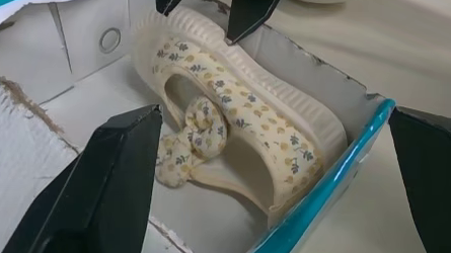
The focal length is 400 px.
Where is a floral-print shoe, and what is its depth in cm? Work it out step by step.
Location: (227, 103)
Endpoints: (167, 184), (257, 64)
Span in the image = √((257 - 167)² + (184 - 64)²) = 150 px
Real span ≈ 9.4 cm
Depth = focal length · real span / span in the image = 400 · 9.4 / 150 = 25.1 cm
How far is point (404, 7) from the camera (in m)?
0.451
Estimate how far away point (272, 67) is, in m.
0.254
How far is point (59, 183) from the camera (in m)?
0.068
